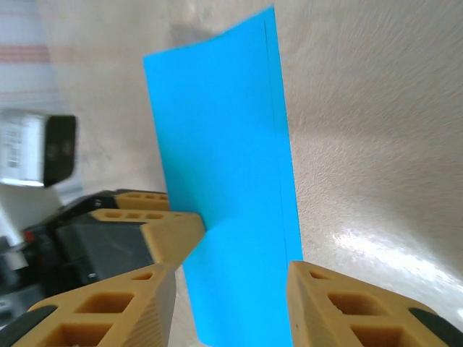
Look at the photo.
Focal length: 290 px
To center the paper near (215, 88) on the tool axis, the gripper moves 9 millimetres to the left and 45 millimetres up.
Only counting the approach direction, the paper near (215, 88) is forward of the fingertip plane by 83 millimetres.
